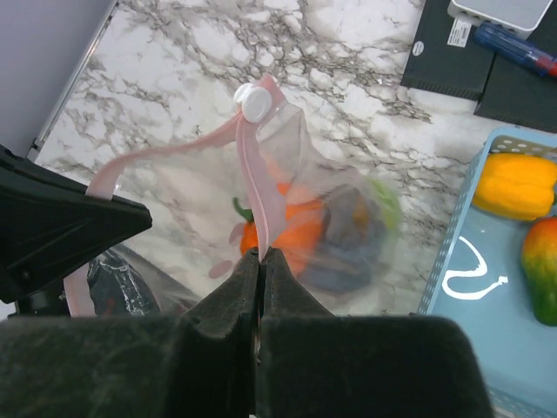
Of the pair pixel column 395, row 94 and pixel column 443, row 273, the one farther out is pixel column 395, row 94.
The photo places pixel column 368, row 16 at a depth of 488mm.
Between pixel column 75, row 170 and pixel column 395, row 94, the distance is 525mm.
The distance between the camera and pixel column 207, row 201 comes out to 516mm.
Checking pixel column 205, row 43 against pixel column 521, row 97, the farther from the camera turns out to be pixel column 205, row 43.
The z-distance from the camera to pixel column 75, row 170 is 572mm.
